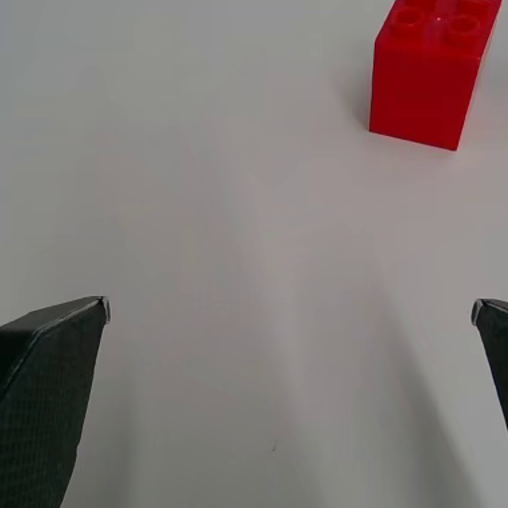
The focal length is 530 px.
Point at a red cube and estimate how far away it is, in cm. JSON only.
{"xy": [434, 62], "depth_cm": 15.7}
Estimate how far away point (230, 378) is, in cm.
14.1
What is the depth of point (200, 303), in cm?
15.5
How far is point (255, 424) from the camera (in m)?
0.134
